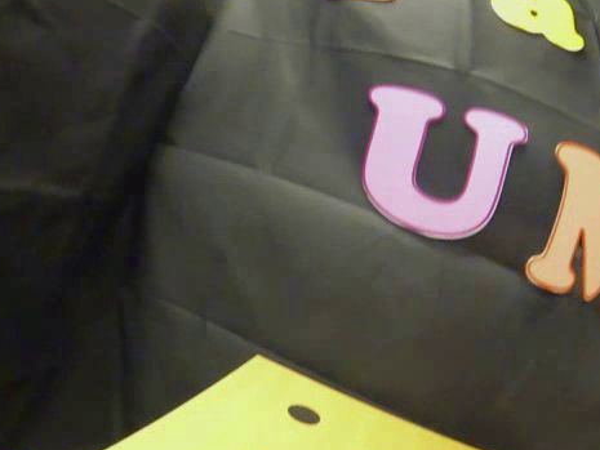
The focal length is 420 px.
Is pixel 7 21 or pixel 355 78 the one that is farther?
pixel 355 78

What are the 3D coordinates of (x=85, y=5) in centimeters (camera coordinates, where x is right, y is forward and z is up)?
(-28.2, 49.0, 40.3)

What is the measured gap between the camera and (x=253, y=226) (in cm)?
82.6

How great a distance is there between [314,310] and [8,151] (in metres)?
0.611

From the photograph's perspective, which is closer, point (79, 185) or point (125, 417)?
point (79, 185)

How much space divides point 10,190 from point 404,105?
72.3cm

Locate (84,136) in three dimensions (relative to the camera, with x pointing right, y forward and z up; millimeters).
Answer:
(-328, 573, 172)

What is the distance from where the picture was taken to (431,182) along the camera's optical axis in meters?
0.755

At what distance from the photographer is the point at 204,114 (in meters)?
0.890

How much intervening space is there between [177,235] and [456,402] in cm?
70.5

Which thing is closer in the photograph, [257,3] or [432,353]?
[432,353]

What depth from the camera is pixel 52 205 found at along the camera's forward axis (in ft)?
1.762

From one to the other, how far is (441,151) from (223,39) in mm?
583

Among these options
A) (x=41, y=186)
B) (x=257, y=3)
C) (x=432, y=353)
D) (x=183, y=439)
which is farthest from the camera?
(x=257, y=3)

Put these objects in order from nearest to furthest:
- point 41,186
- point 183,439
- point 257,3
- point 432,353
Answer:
1. point 183,439
2. point 41,186
3. point 432,353
4. point 257,3

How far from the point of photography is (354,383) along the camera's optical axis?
738 millimetres

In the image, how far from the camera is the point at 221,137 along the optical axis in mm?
871

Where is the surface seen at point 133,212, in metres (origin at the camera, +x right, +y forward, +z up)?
(-0.343, 0.801, 0.035)

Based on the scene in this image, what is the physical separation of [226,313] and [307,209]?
292 mm

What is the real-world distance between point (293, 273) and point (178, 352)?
12.79 inches

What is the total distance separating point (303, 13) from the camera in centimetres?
87.7

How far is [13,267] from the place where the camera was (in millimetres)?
479

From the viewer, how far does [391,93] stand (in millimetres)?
796
